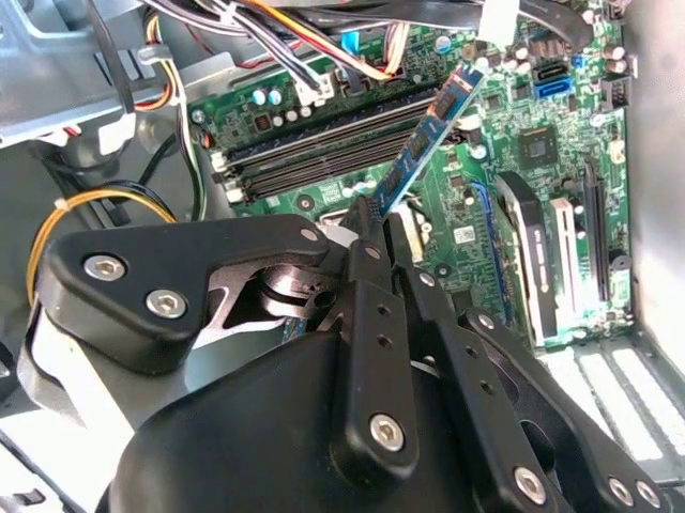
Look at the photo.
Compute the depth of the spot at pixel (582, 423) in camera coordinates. I'd estimate 9.3 cm.
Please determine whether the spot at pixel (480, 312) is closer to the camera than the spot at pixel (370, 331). no
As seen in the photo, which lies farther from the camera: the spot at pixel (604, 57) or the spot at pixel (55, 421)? The more distant is the spot at pixel (604, 57).
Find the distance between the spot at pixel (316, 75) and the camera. Its depth is about 21.2 cm.
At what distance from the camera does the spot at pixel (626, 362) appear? Approximately 28.8 cm.
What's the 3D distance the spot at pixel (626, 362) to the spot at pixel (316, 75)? I get 27.7 cm.
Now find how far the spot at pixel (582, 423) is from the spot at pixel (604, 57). 21.1 cm
